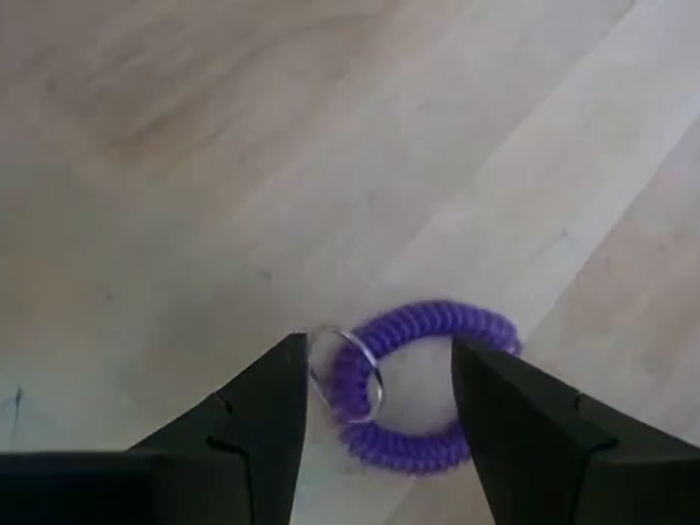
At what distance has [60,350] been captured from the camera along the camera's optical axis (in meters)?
0.103

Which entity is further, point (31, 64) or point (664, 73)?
point (664, 73)

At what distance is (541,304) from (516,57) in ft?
0.258

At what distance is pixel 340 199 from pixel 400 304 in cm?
3.3

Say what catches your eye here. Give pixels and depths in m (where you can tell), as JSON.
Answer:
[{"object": "metal ring", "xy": [346, 374]}, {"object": "purple coil", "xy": [426, 385], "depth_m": 0.129}]

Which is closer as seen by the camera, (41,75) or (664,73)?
(41,75)

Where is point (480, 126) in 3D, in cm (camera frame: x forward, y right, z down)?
(14.5, 3.9, -4.1)

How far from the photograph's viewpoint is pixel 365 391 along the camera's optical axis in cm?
12.3

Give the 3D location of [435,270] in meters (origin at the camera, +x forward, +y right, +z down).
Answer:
(0.134, 0.024, 0.002)

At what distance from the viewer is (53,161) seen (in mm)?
106

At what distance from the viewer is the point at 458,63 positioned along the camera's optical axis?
14.5 cm

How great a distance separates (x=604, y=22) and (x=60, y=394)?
20.0 centimetres

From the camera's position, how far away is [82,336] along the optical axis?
4.11 inches

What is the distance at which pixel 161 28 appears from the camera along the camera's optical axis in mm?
118

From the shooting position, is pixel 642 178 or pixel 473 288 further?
pixel 642 178

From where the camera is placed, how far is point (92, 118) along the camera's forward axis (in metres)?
0.110

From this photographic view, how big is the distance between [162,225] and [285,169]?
0.034 metres

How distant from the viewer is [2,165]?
0.103 m
